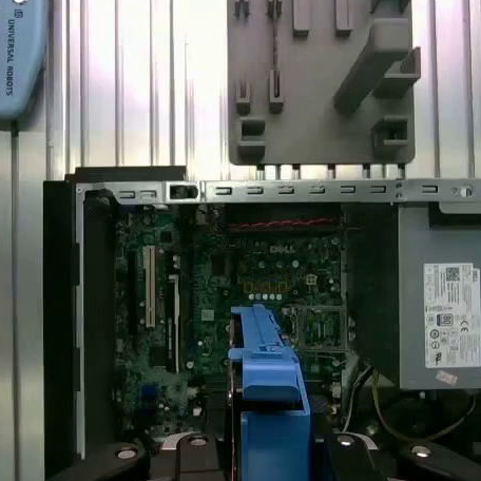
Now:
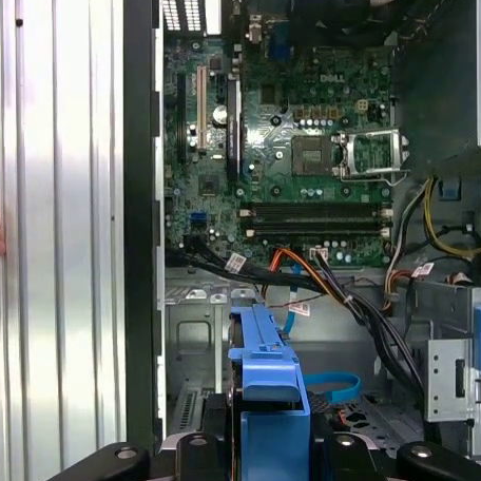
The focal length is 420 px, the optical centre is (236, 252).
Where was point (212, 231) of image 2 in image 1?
[162, 405]
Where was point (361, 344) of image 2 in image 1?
out of view
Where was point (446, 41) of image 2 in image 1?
[380, 255]
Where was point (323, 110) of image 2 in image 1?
[273, 281]
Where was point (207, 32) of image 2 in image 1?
[157, 206]
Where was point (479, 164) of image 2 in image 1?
hidden
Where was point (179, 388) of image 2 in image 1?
out of view
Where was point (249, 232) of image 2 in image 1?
[196, 411]
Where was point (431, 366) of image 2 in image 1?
out of view
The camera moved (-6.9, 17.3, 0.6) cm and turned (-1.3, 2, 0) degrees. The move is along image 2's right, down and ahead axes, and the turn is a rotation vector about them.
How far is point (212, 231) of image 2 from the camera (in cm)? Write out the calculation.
Same point in image 1: (162, 405)
Lens distortion: small
Without the rotation = (162, 405) rotated by (1.3, -2, 0) degrees = (147, 395)
Parallax in y = 395 − 231 = 164 px
Pixels from centre = 395 − 252 = 143 px
Depth = (focal length × move down − pixels from centre × move ahead) / parallax = (420 × 17.3 − 143 × 0.6) / 164 = (7266 − 85.8) / 164 = 7180.2 / 164 = 43.8 cm
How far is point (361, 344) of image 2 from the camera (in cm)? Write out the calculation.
Same point in image 1: out of view, so can't triangulate
Depth by eye ≈ 46.8 cm
